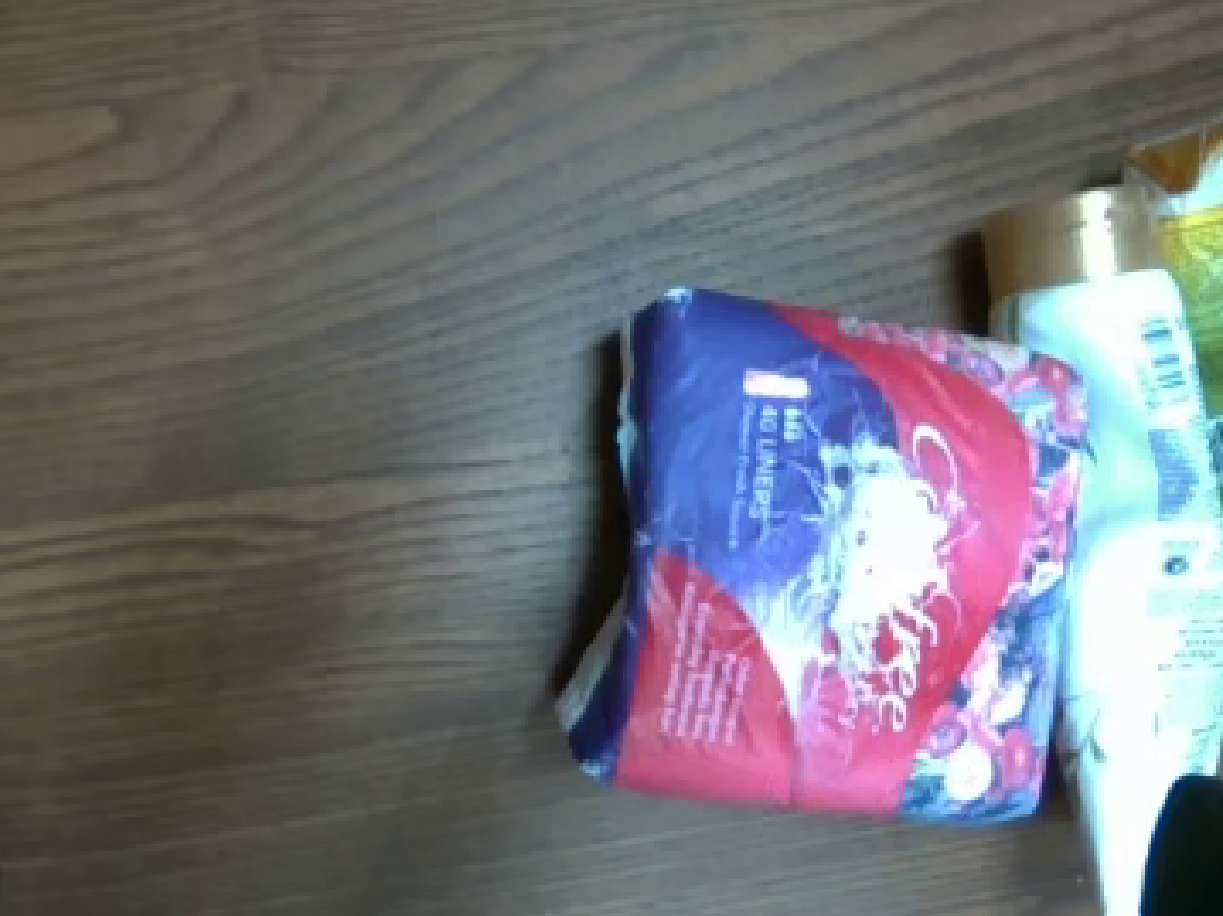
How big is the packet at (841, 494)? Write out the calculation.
Physical size ≈ 12.8 cm
Edges: (791, 804), (870, 324)
Apparent size = √((870 − 791)² + (804 − 324)²) = 486 px
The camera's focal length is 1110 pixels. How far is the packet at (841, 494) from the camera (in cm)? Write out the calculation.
Distance = focal length × physical size ÷ apparent size = 1110 × 12.8 ÷ 486 = 29.2 cm
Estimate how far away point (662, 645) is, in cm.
27.9
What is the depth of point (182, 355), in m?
0.333
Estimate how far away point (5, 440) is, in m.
0.327
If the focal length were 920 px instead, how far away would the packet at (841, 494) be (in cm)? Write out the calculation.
Distance = focal length × physical size ÷ apparent size = 920 × 12.8 ÷ 486 = 24.2 cm
